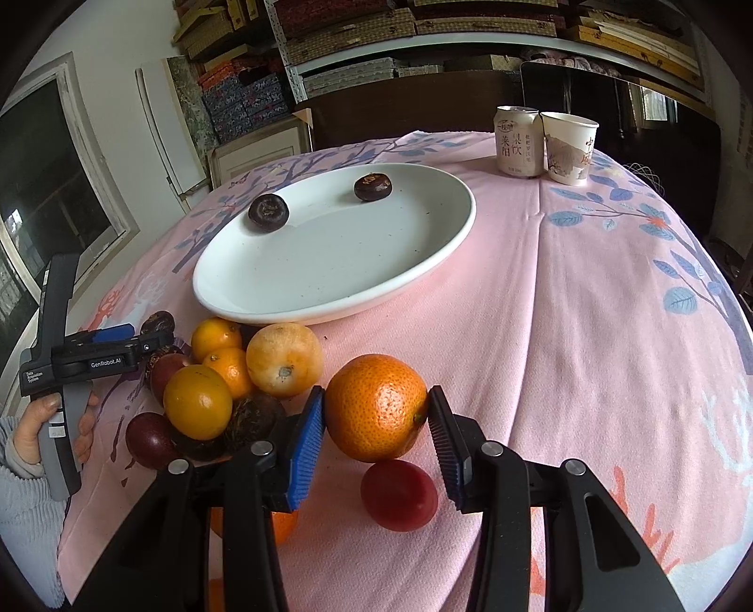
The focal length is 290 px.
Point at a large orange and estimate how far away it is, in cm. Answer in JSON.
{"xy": [375, 400], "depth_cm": 10.0}
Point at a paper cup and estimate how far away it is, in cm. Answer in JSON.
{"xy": [568, 134], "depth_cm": 21.7}
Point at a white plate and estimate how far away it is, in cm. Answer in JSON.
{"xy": [341, 253], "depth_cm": 23.9}
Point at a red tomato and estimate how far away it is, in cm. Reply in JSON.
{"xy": [398, 494], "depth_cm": 8.7}
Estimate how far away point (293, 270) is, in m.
0.24
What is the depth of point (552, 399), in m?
0.12
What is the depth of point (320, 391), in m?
0.11
